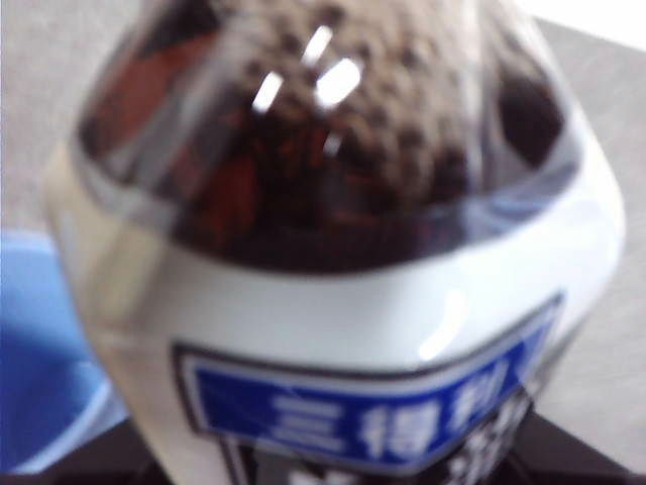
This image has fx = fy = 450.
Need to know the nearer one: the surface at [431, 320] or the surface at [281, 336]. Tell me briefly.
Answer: I'd say the surface at [281, 336].
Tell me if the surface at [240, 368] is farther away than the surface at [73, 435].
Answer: Nope.
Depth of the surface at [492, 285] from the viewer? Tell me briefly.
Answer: Depth: 0.173 m.
